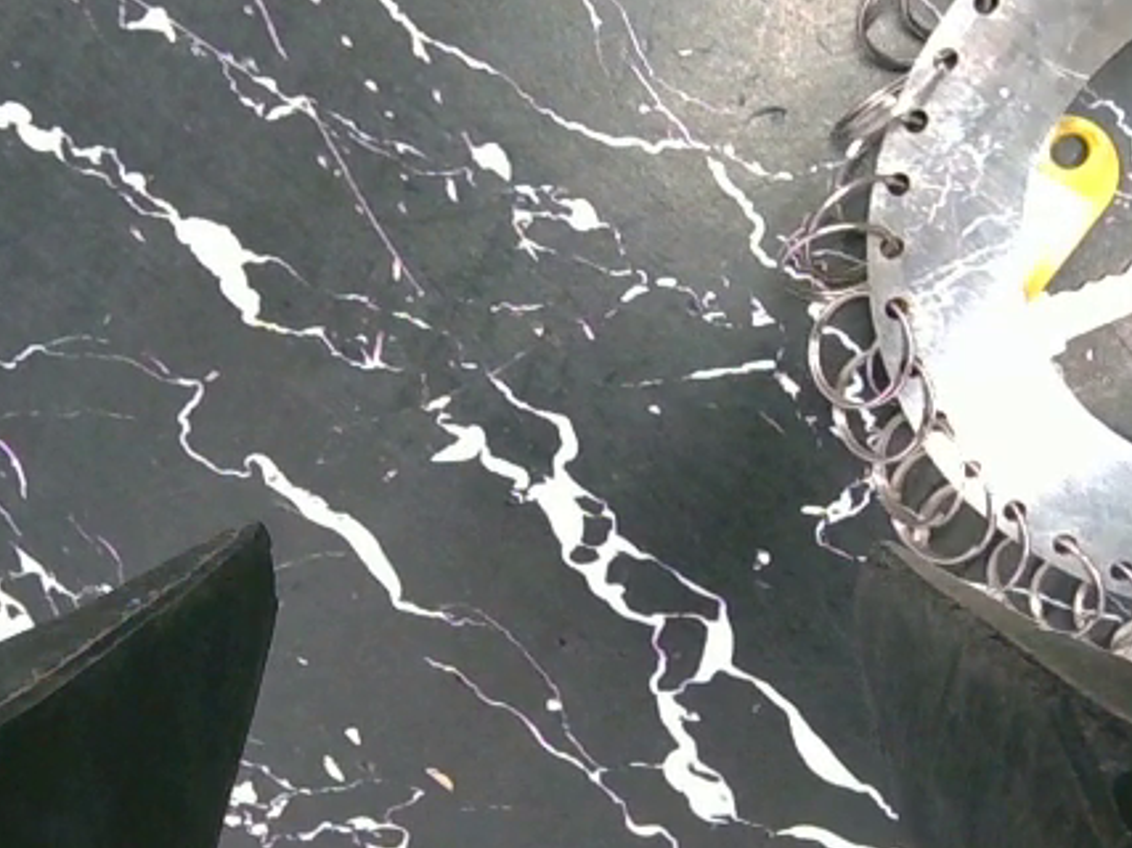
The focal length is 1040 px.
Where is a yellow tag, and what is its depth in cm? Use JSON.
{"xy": [1075, 181], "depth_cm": 18.8}
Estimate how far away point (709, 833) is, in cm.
24.0
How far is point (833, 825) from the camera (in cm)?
23.2
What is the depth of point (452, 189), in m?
0.220
